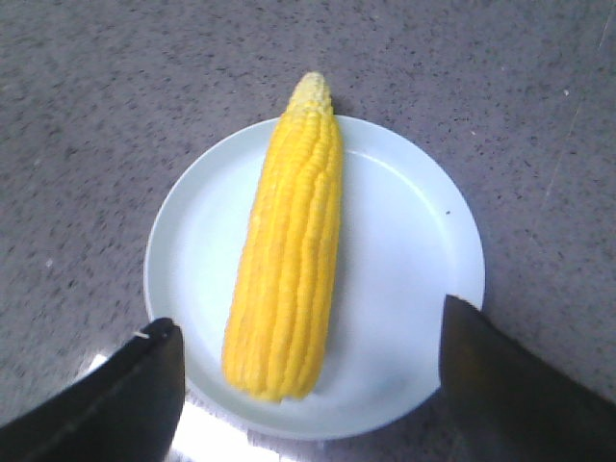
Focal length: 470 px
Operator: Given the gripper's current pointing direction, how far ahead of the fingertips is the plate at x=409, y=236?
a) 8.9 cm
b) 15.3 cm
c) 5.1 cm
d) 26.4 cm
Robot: b
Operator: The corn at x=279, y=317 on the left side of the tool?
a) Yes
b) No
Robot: a
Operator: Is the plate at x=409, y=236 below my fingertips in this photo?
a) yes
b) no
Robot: b
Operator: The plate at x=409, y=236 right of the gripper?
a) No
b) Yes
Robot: b
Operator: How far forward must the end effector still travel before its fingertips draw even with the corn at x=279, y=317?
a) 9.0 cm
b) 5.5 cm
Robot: a
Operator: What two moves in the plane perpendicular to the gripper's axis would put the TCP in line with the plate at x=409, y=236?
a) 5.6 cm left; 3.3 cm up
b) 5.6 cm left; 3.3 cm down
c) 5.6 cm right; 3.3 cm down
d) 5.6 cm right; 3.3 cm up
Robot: c
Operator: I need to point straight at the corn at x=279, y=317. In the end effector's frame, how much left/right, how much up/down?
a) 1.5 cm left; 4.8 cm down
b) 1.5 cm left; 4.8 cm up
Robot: a
